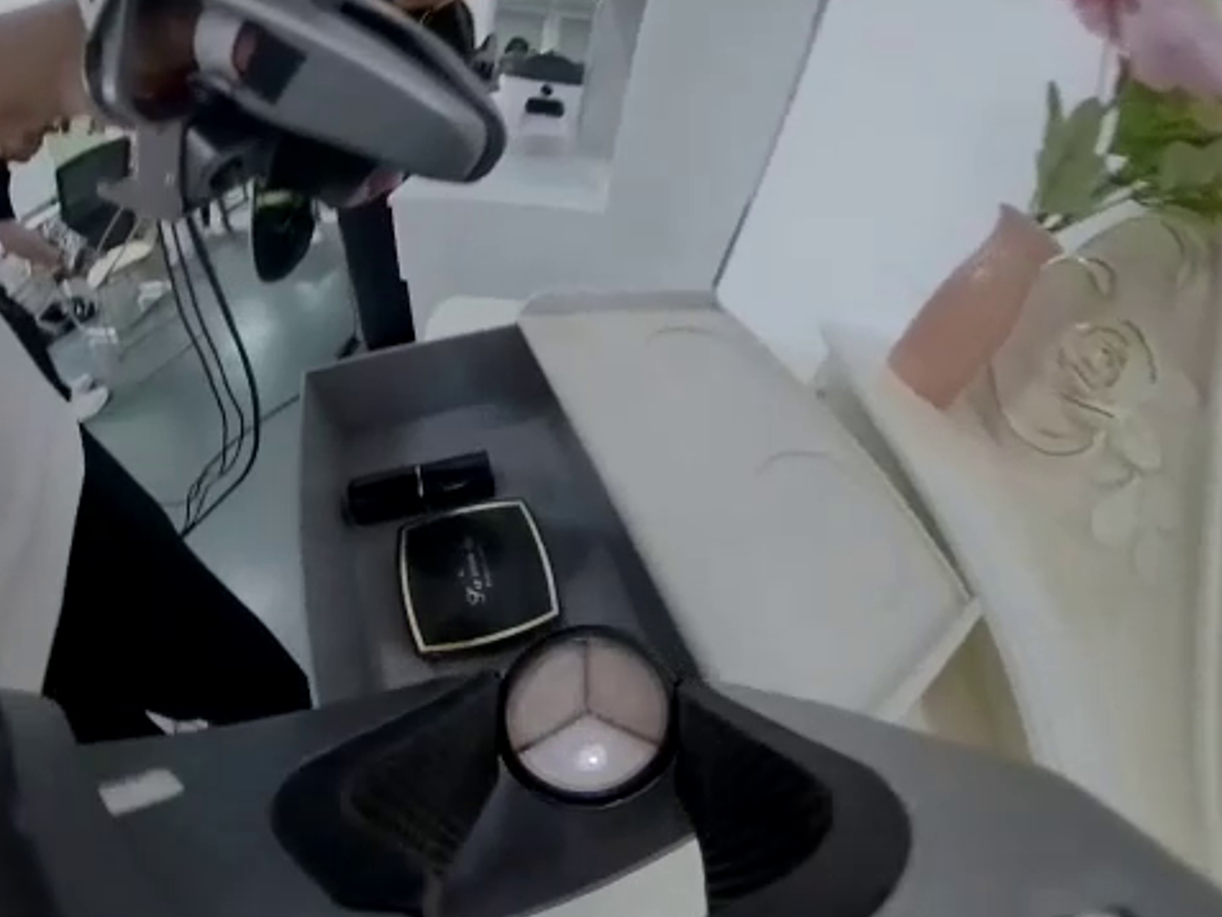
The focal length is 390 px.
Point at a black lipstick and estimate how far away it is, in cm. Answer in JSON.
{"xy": [418, 482], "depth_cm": 18.5}
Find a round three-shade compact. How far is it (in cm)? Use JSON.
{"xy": [587, 723], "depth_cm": 9.1}
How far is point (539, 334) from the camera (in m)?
0.20
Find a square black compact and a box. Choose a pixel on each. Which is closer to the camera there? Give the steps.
Square black compact: at (477, 572), depth ≈ 16.3 cm
Box: at (436, 400), depth ≈ 22.2 cm
Compare the depths: 16.3 < 22.2
Closer: square black compact
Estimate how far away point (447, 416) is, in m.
0.23
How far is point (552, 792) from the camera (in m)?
0.08
